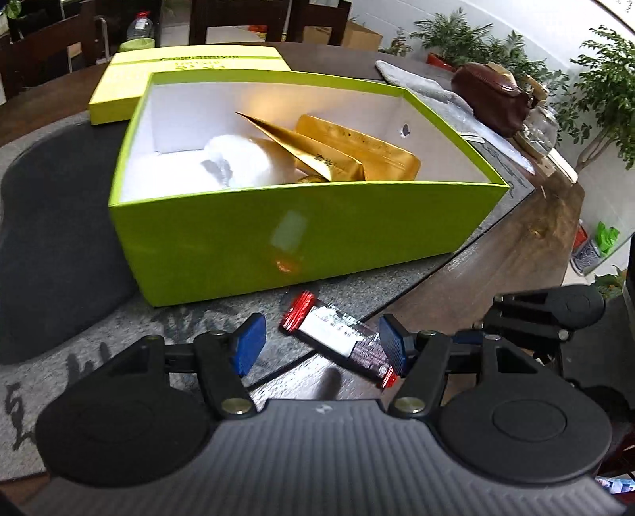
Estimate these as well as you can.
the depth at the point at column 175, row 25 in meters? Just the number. 2.423
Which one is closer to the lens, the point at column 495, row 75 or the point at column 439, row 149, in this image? point at column 439, row 149
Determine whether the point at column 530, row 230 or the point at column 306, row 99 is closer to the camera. point at column 306, row 99
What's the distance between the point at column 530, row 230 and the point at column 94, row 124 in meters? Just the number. 0.648
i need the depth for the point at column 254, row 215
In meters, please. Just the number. 0.141
